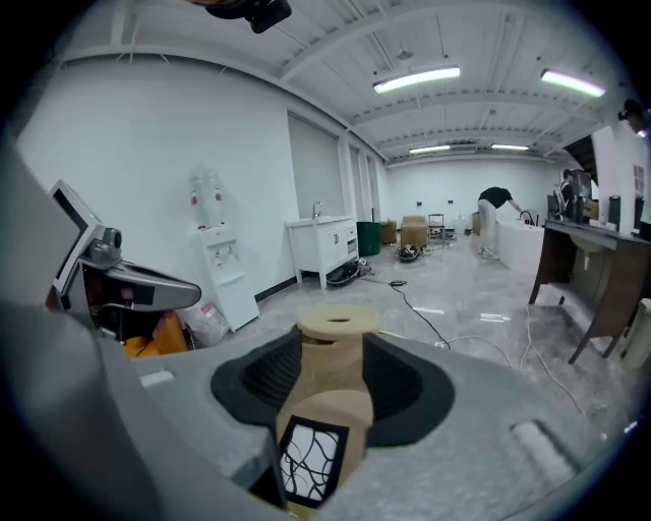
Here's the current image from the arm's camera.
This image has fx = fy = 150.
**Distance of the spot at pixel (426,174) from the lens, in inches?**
181.6in

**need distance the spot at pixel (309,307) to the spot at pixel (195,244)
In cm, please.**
117.7cm

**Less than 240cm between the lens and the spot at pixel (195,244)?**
Yes

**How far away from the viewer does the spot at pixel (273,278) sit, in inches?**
70.4in

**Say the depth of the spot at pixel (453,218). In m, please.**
4.506m

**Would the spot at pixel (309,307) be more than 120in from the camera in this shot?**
No

